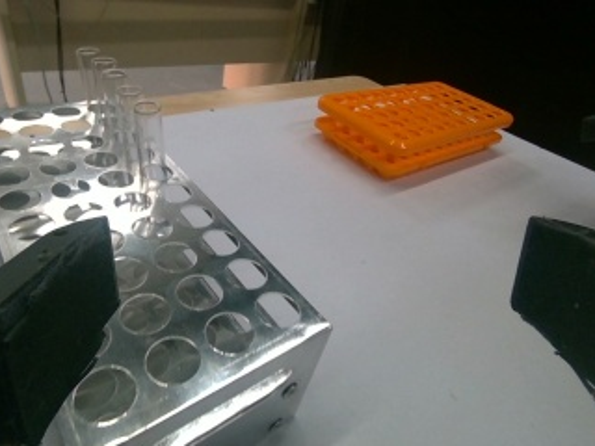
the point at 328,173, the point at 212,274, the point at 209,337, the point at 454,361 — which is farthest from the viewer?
the point at 328,173

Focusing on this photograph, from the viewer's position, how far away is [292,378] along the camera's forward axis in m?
0.174

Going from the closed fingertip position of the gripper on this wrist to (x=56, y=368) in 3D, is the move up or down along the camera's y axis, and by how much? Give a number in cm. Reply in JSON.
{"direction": "down", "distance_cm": 2.3}

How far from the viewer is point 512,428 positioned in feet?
0.759

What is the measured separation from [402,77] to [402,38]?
0.128 m

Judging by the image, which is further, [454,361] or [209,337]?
[454,361]

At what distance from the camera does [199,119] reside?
0.460 meters

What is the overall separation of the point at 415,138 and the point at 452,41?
40.92 inches

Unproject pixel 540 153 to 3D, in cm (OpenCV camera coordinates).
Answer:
(33.4, -9.6, 57.8)

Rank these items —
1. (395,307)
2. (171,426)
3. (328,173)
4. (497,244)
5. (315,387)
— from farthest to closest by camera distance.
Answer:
(328,173) → (497,244) → (395,307) → (315,387) → (171,426)

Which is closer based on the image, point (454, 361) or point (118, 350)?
point (118, 350)

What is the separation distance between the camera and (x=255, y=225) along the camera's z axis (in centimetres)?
32.9

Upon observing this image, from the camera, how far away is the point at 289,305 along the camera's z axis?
17.3 cm

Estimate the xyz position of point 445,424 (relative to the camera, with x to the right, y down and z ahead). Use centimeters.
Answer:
(8.0, 11.0, 22.4)

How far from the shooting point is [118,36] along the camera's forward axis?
142.7 cm

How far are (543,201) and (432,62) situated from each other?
102.4 cm

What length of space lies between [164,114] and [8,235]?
1.183ft

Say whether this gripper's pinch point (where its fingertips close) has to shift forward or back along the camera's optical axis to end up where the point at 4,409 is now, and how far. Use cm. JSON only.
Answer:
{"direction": "back", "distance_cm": 5.7}

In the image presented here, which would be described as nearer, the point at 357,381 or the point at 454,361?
the point at 357,381

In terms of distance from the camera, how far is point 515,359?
0.272 meters

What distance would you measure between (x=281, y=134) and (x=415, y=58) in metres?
1.105

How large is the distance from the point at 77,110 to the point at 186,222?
0.141m

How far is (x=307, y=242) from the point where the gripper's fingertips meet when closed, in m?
0.214

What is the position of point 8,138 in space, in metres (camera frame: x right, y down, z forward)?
(-0.171, -0.050, 0.227)

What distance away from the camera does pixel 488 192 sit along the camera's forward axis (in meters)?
0.457

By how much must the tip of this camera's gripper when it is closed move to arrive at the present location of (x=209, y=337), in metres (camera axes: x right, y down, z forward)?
(-0.036, 0.041, 0.039)

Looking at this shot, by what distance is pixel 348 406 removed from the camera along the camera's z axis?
0.723 ft
